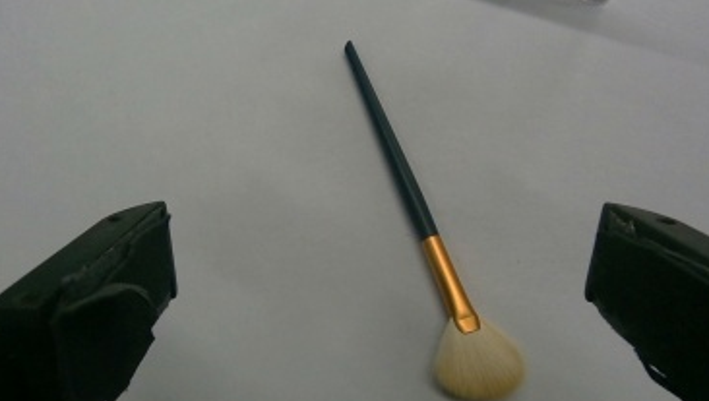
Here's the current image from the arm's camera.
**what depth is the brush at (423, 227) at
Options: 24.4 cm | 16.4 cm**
16.4 cm

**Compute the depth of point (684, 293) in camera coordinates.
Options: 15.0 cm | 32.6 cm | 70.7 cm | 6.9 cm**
6.9 cm

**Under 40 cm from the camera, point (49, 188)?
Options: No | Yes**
Yes

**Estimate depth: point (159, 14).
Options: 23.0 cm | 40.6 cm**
23.0 cm

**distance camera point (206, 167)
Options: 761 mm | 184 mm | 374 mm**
184 mm

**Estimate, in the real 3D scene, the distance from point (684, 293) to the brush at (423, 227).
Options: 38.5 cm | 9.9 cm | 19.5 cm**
9.9 cm

